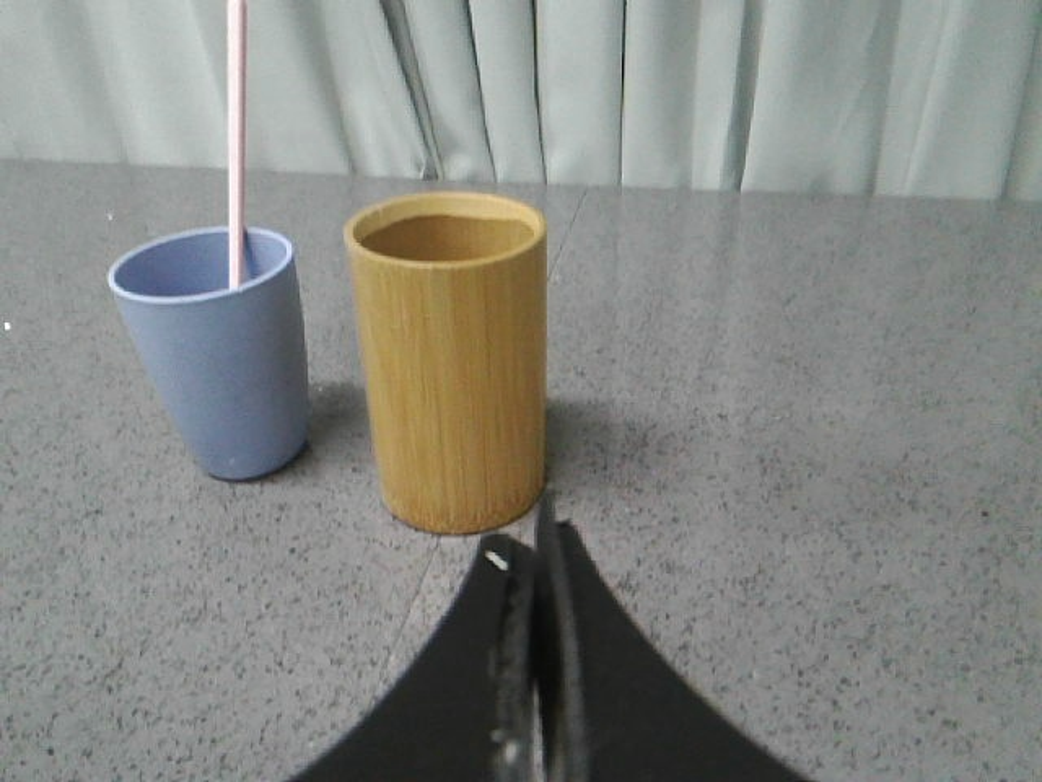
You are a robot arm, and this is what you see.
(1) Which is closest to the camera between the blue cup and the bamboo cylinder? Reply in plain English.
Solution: The bamboo cylinder, I think.
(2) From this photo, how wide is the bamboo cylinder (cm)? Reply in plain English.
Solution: That'd be about 7.5 centimetres.
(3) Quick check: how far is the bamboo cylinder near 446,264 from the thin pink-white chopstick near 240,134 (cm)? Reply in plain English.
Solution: 15.6 centimetres or so.
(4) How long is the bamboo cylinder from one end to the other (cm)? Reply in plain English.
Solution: Roughly 15.0 centimetres.
